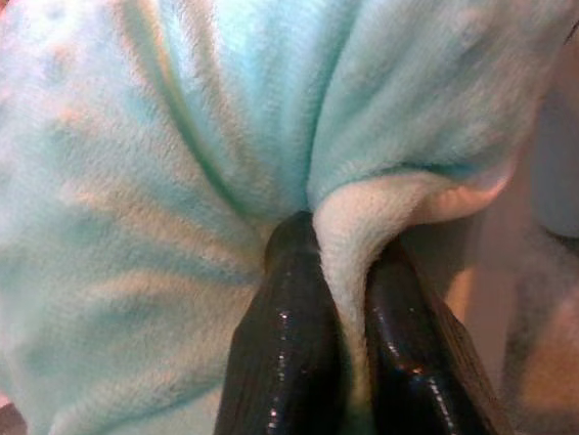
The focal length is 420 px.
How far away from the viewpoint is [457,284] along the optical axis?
105mm

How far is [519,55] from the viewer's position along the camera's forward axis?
74mm

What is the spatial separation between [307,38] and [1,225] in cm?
8.0

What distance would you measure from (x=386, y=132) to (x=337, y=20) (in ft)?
0.073

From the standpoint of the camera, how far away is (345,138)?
0.083m

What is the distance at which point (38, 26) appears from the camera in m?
0.104

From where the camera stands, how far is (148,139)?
0.088 meters

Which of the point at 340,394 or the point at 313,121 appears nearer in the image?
the point at 340,394

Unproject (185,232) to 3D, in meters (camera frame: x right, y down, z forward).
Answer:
(-0.022, 0.003, 0.091)

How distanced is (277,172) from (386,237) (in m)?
0.034

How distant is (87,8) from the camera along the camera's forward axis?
9.6cm

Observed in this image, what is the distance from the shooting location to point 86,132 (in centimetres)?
8.9

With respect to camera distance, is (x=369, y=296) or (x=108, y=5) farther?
(x=108, y=5)

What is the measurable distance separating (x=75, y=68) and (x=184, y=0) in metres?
0.030

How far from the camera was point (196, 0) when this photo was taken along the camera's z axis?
86 mm

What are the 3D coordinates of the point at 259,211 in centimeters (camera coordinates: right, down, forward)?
(-0.7, -0.1, 9.8)

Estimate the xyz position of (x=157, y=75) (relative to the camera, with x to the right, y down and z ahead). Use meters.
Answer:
(-0.029, -0.031, 0.090)

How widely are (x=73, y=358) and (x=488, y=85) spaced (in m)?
0.101

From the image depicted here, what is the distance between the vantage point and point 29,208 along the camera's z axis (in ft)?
0.300

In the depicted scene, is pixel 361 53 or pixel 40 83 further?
pixel 40 83
